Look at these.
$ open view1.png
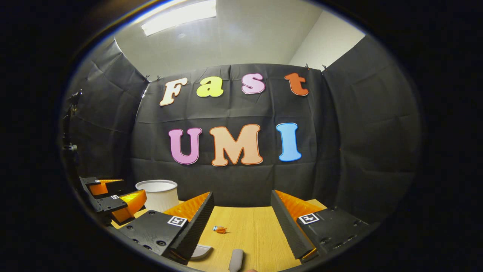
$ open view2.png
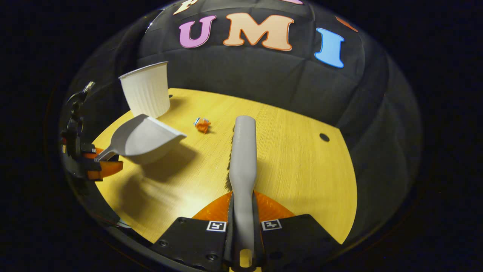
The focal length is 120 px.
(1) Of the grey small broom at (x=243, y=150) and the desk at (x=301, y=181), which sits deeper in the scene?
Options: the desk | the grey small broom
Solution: the desk
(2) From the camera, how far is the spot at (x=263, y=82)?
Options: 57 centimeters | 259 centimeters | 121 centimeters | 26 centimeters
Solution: 57 centimeters
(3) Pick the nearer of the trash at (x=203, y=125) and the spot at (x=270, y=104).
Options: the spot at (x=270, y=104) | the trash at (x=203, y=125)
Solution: the trash at (x=203, y=125)
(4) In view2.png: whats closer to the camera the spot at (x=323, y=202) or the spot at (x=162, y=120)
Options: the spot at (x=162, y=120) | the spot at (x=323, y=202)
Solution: the spot at (x=323, y=202)
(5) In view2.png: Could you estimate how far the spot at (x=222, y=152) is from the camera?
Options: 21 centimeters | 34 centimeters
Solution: 34 centimeters
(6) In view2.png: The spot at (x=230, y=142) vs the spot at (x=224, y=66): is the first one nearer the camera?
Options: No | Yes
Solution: Yes
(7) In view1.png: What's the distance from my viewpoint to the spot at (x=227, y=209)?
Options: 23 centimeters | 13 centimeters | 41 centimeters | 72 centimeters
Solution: 72 centimeters
